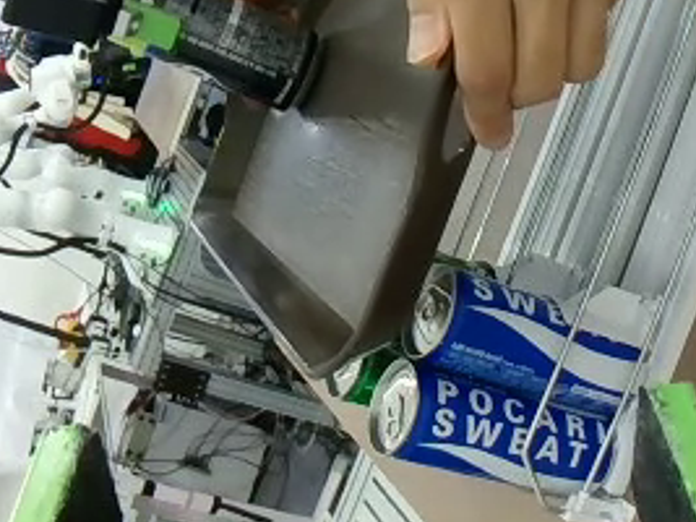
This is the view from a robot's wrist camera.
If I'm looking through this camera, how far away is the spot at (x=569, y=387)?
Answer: 494 mm, roughly.
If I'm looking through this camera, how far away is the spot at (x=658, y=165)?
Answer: 562 mm, roughly.
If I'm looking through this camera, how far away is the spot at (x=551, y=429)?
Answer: 498 mm, roughly.
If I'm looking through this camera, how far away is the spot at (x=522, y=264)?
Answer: 509 mm, roughly.
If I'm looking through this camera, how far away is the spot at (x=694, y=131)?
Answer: 538 mm, roughly.
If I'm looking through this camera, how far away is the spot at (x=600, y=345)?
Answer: 497 mm, roughly.
